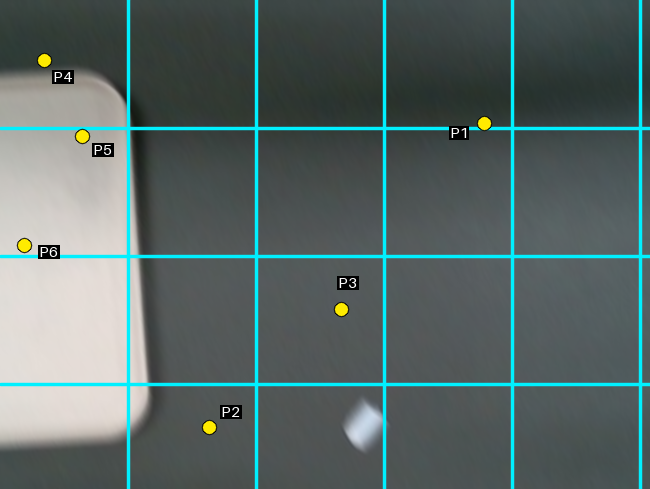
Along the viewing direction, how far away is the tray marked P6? ~48.8 cm
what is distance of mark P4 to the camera ~49.3 cm
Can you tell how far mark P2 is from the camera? ~49.4 cm
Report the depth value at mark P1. ~51.8 cm
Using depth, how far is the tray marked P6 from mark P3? ~24.4 cm
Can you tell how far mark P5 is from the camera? ~49.3 cm
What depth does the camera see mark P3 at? ~50.5 cm
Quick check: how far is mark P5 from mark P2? ~23.9 cm
